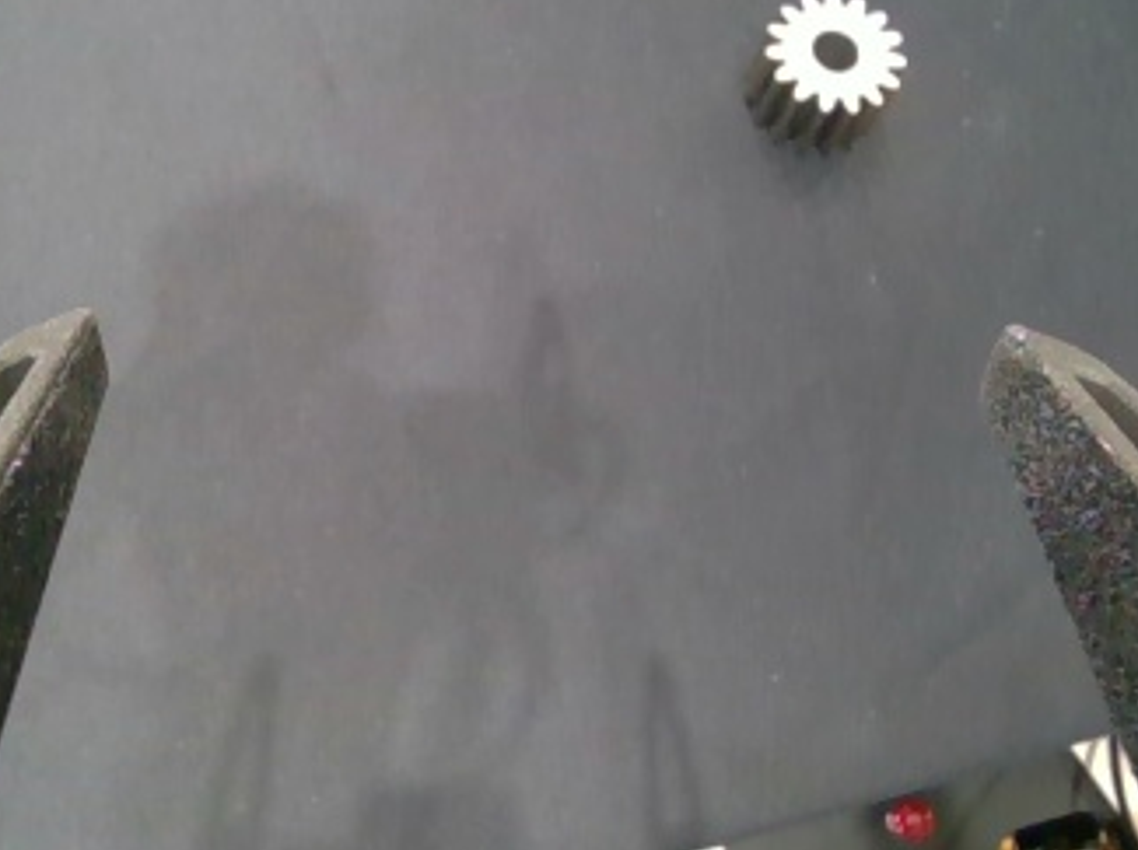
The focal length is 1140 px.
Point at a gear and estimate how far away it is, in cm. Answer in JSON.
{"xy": [828, 68], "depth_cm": 35.6}
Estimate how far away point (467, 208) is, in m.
0.35
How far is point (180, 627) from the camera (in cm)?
31.0
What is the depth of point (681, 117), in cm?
36.1
